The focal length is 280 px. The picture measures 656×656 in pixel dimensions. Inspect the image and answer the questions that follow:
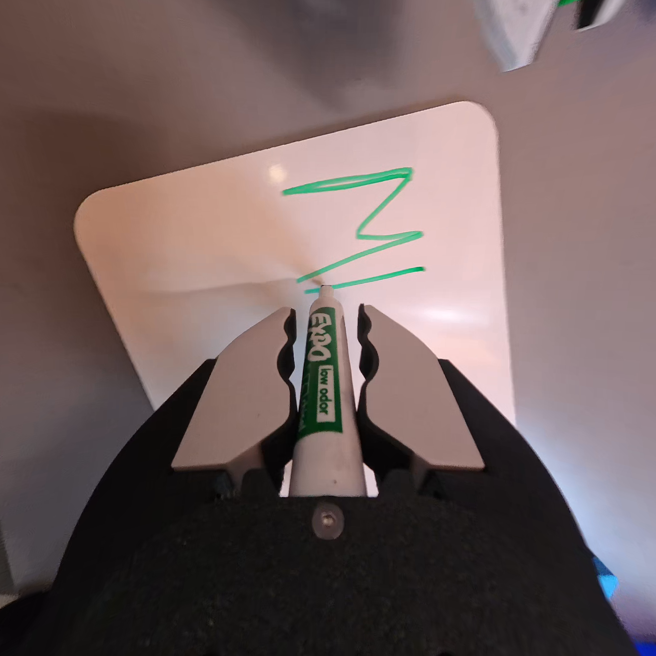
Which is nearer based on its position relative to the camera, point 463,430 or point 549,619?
point 549,619

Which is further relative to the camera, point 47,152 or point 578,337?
point 578,337

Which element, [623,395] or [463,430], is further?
[623,395]

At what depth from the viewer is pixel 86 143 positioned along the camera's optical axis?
13.7cm

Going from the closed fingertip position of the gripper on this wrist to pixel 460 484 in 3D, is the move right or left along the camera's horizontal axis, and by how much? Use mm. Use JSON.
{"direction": "right", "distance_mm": 29}

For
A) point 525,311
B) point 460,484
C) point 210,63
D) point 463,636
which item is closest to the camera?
point 463,636

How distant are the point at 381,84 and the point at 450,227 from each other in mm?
82

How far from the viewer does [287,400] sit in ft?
0.257

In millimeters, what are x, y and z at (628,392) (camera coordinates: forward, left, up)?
(199, -218, -47)

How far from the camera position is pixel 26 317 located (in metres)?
0.154

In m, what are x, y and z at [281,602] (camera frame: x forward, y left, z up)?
(0.041, 0.007, -0.040)

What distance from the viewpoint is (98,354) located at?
16.2cm

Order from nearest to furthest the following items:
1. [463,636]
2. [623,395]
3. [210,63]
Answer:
[463,636] → [210,63] → [623,395]

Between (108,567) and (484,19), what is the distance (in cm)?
14.6

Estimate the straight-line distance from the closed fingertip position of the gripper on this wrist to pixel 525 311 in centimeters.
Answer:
13.2

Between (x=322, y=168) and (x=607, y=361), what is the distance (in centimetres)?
23.1

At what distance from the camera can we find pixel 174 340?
16.4cm

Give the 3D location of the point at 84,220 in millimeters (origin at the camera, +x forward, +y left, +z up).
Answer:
(144, 128, 56)

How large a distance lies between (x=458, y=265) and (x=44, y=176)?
227mm

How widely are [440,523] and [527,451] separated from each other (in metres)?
0.032

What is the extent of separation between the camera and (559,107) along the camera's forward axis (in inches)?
5.90

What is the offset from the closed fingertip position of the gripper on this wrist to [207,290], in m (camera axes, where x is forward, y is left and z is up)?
(0.014, 0.069, 0.013)

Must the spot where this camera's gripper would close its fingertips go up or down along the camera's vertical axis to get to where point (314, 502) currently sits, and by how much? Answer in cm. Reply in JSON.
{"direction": "down", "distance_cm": 4.1}

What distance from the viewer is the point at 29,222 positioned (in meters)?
0.143

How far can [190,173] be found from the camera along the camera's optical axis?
0.469 feet

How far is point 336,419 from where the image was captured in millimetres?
72

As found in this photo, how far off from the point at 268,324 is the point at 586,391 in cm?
23.0
